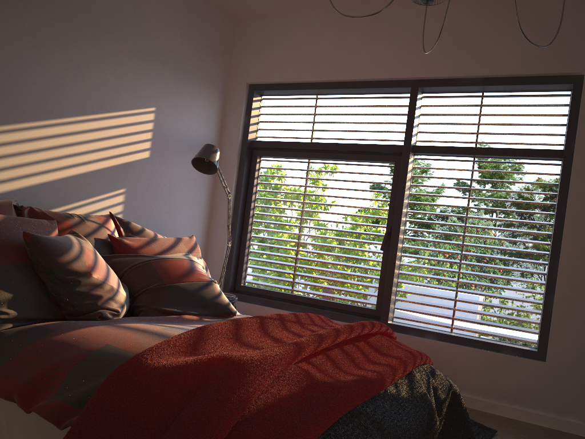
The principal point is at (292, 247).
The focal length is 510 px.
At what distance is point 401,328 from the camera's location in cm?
384

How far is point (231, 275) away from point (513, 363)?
240 centimetres

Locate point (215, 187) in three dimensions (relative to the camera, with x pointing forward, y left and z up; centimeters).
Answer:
(460, 70, 55)

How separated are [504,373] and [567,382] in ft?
1.23

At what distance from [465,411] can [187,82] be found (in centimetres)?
316

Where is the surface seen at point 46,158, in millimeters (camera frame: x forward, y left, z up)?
(3048, 1482, 538)

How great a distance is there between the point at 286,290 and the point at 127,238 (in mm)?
1692

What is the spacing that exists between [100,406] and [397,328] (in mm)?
2714

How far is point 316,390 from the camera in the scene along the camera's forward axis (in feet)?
5.44

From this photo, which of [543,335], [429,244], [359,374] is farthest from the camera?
[429,244]

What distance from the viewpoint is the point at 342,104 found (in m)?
4.28

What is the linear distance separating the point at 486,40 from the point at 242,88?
2.05 m

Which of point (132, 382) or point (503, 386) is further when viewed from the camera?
point (503, 386)

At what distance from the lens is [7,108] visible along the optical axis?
110 inches

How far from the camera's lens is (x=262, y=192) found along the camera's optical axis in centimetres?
459

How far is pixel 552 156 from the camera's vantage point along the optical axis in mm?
3495

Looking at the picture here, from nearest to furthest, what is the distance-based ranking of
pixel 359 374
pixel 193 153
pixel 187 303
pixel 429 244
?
pixel 359 374 < pixel 187 303 < pixel 429 244 < pixel 193 153

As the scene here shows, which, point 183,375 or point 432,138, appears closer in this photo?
point 183,375

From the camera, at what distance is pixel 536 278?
356 centimetres

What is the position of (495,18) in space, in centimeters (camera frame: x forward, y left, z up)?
(360, -144, 163)

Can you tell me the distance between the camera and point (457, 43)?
3710mm

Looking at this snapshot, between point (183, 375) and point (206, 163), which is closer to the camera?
point (183, 375)

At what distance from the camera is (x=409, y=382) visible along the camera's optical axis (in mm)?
2338
